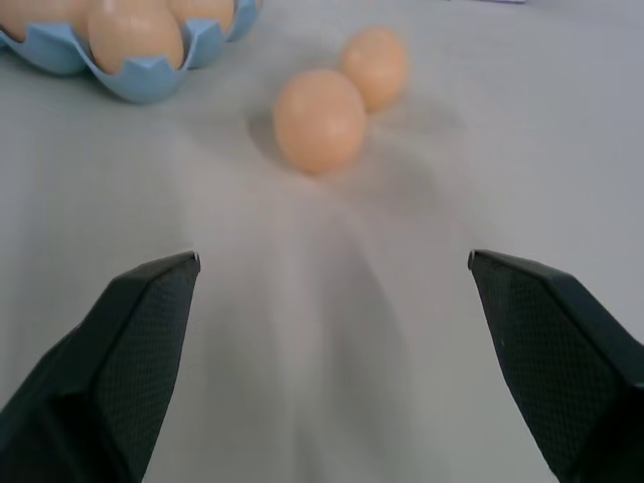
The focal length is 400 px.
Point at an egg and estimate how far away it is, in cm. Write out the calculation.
Location: (318, 111)
Edges: (307, 71), (332, 170)
Span in the image = √((332 − 307)² + (170 − 71)²) = 102 px
Actual span ≈ 4.5 cm
Distance = focal length × actual span ÷ span in the image = 400 × 4.5 ÷ 102 = 17.6 cm
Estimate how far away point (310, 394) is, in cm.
12.4
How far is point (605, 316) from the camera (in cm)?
6.6
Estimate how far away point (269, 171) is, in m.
0.191
